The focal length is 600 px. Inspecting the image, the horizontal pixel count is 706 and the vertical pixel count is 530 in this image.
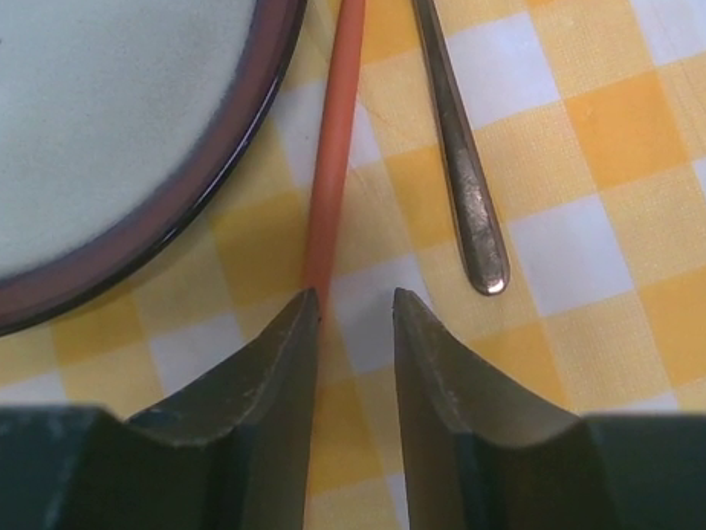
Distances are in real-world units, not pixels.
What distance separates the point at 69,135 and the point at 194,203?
0.045 m

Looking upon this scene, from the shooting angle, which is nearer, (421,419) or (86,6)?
(421,419)

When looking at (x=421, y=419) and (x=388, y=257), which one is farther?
(x=388, y=257)

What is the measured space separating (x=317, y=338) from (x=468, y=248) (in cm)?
4.4

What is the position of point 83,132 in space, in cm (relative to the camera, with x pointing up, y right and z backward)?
(3.4, -7.0, -15.3)

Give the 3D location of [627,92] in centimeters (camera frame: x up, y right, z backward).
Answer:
(4.4, 7.0, -14.9)

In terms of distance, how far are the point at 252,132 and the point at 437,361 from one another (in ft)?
0.231

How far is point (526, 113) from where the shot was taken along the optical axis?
151 mm

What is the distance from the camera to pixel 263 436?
0.229 feet

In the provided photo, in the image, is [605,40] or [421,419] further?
[605,40]

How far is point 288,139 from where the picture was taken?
0.509 ft

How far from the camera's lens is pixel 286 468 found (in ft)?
0.293

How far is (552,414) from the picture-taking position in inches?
3.01

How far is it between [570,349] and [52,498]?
0.137 metres

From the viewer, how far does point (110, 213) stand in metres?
0.151

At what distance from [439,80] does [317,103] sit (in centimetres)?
3.2

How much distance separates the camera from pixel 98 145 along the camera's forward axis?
15.2 cm

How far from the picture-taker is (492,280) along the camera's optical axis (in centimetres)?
14.9

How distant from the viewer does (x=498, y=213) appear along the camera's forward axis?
0.151 meters

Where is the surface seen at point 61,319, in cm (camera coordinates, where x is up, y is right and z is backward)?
(-1.4, -7.7, -15.9)

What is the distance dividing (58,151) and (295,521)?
0.111 m
